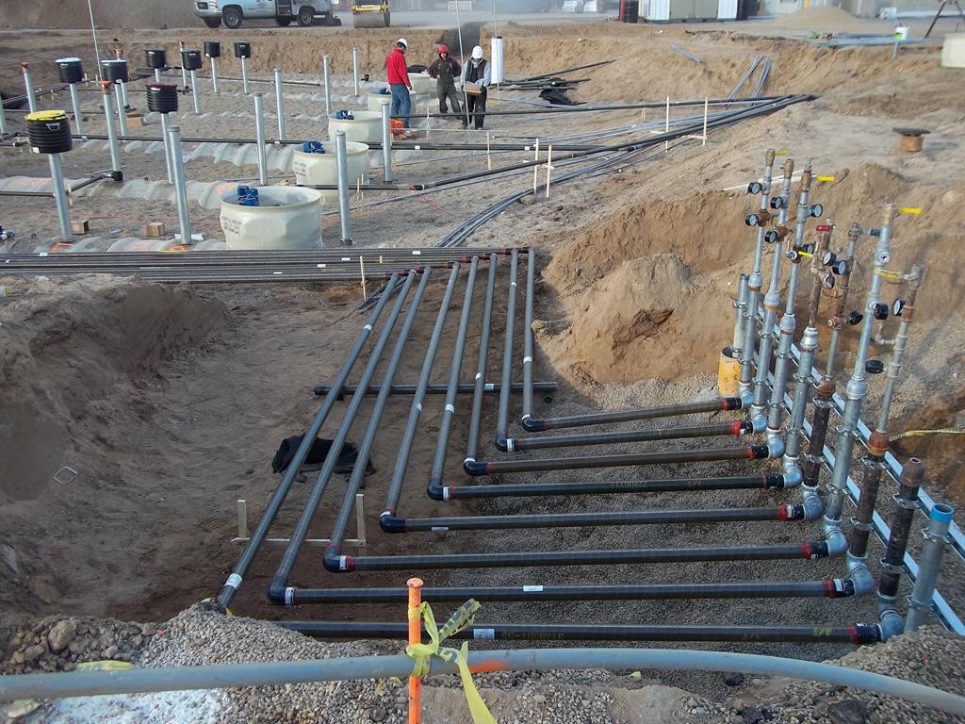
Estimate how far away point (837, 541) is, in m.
3.796
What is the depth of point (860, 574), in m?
3.543
